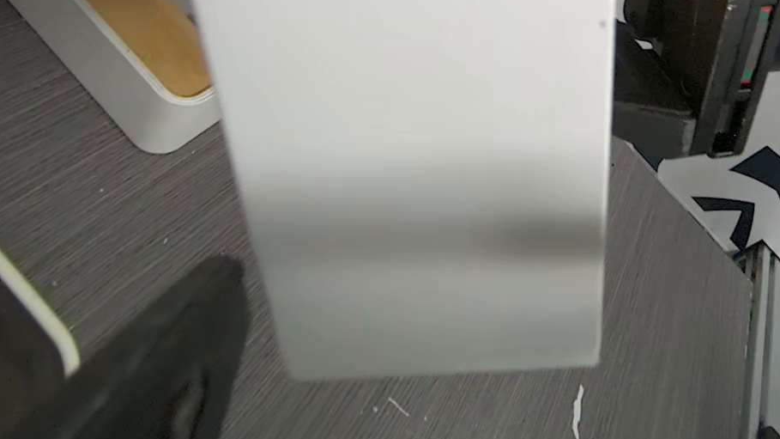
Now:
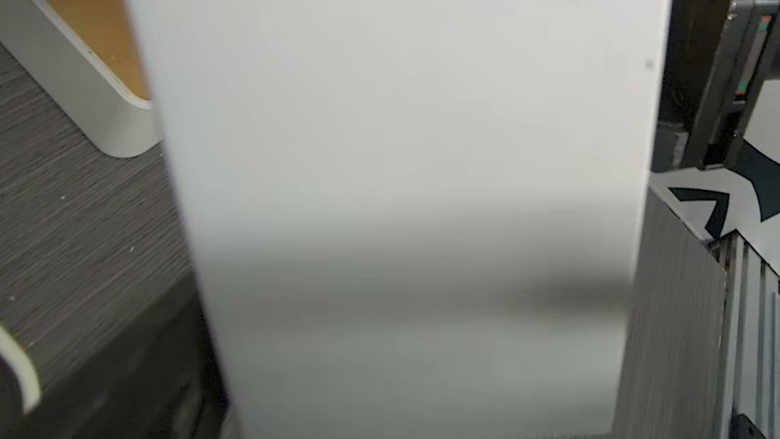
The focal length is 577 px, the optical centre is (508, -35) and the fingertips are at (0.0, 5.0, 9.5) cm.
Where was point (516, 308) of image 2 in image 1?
[495, 247]
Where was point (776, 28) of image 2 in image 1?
[777, 18]
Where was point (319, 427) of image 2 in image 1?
[343, 351]
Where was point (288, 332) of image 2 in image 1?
[320, 262]
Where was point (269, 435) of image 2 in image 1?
[303, 356]
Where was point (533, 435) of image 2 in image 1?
[521, 365]
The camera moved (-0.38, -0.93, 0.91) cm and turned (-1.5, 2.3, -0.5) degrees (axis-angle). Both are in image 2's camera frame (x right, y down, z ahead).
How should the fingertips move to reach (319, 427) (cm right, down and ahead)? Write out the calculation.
Match in image 1: (343, 351)
Lens distortion: small
Without the rotation = (343, 351) rotated by (1.5, -2.3, 0.5) degrees = (317, 333)
Parallax in y = 333 − 427 = -94 px
Pixels from centre = 333 − (-35) = 368 px
Depth = (focal length × move down − pixels from centre × move ahead) ÷ parallax = (577 × (-0.93) − 368 × 0.91) ÷ (-94) = (-536.61 − 334.88) ÷ (-94) = -871.49 ÷ (-94) = 9.3 cm
Right of the camera ≈ -3.1 cm
Down from the camera ≈ 7.0 cm
From the fingertips = (right, down, depth) − fingertips = (-3.1, 7.0, 9.3) − (0.0, 5.0, 9.5) = (-3.1, 2.0, -0.2) cm
Between the fingers? maybe
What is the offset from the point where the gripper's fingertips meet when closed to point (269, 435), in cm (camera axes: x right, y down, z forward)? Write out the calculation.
Match in image 1: (303, 356)
Lens distortion: small
Without the rotation = (303, 356) rotated by (1.5, -2.3, 0.5) degrees = (277, 338)
Parallax in y = 338 − 435 = -97 px
Pixels from centre = 338 − (-35) = 373 px
Depth = (focal length × move down − pixels from centre × move ahead) ÷ parallax = (577 × (-0.93) − 373 × 0.91) ÷ (-97) = (-536.61 − 339.43) ÷ (-97) = -876.04 ÷ (-97) = 9.0 cm
Right of the camera ≈ -3.8 cm
Down from the camera ≈ 6.9 cm
From the fingertips = (right, down, depth) − fingertips = (-3.8, 6.9, 9.0) − (0.0, 5.0, 9.5) = (-3.8, 1.9, -0.5) cm
Between the fingers? maybe
